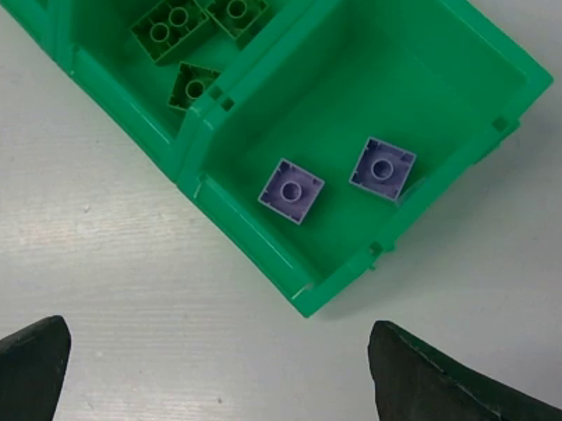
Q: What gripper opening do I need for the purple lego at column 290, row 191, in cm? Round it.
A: 3
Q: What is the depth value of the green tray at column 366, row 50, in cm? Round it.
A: 35
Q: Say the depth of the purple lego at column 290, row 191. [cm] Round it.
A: 35
